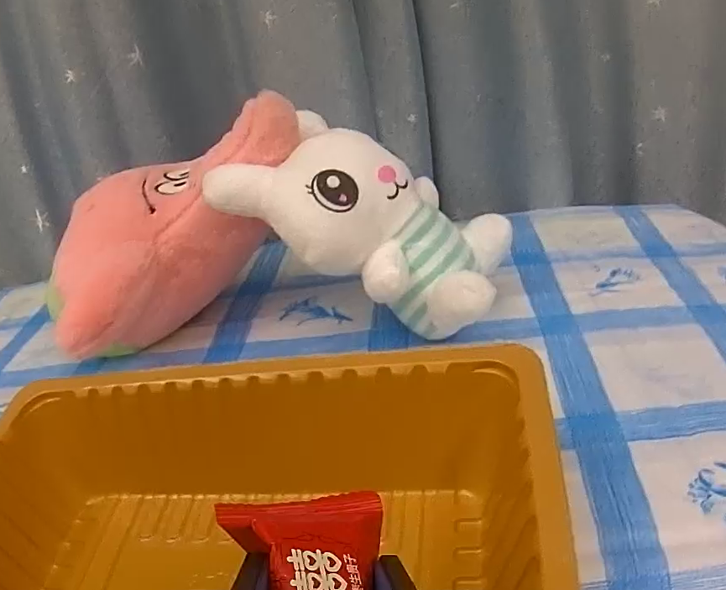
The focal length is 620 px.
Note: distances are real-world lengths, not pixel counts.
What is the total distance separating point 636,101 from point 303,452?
20.96 inches

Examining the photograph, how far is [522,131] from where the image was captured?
1.913 feet

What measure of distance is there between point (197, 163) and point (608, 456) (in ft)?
1.113

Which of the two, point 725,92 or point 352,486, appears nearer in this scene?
point 352,486

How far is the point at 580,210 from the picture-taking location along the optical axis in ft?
1.937

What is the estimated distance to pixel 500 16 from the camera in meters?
0.542

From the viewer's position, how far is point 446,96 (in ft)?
1.979

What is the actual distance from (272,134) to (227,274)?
0.373 feet

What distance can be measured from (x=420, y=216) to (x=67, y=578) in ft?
0.970

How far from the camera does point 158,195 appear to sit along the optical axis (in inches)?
17.03

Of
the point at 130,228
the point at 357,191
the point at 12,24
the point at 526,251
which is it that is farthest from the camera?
the point at 12,24

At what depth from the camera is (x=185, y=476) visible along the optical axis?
0.305 m

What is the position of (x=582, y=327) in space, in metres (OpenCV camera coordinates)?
(0.147, 0.018, 0.405)

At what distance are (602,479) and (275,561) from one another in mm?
211

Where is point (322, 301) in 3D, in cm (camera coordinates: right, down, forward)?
(-3.1, 0.5, 49.2)

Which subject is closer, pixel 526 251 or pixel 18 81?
pixel 526 251

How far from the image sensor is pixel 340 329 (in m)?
0.451

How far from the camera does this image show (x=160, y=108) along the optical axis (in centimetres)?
65.6

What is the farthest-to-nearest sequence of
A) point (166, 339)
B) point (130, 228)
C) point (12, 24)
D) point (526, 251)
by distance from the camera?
1. point (12, 24)
2. point (526, 251)
3. point (166, 339)
4. point (130, 228)

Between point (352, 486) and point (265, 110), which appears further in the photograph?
point (265, 110)

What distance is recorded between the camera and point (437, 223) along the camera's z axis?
1.329ft

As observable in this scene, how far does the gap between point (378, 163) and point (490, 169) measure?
25.6 centimetres

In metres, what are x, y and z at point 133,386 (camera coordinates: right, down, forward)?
(-0.113, 0.043, 0.293)
